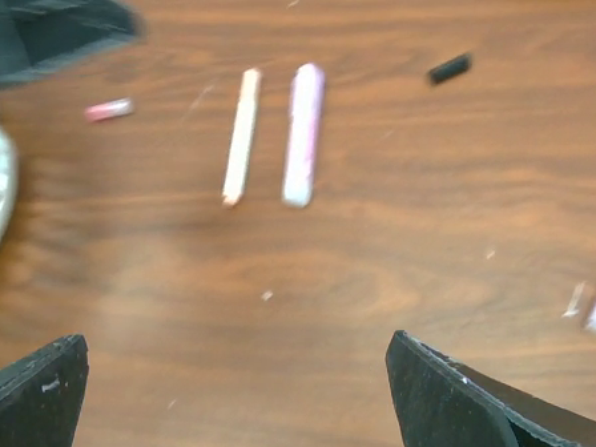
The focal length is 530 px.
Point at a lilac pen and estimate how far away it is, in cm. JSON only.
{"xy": [306, 89], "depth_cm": 42.1}
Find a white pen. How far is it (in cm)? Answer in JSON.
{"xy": [248, 100], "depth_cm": 44.6}
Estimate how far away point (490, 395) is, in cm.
9.8
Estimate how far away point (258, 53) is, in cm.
46.4
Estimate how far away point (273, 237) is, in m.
0.42
